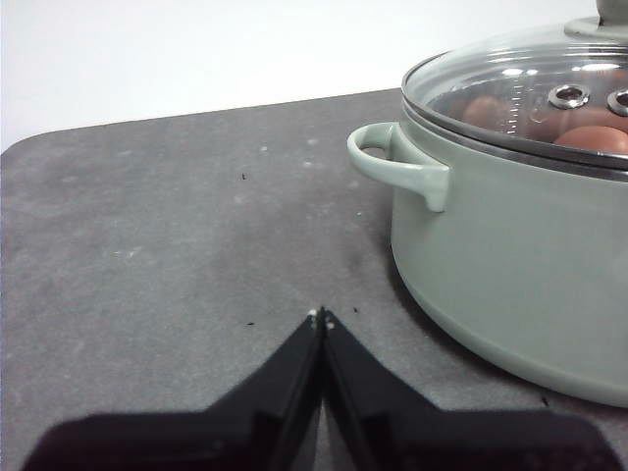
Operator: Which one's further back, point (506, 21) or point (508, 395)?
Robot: Point (506, 21).
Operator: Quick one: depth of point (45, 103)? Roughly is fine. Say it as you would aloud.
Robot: Sixty-nine centimetres.
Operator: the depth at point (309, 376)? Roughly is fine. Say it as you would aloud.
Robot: Ten centimetres.
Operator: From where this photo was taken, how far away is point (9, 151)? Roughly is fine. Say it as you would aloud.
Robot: Sixty-five centimetres.
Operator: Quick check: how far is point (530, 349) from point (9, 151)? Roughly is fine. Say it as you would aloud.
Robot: Seventy-two centimetres.
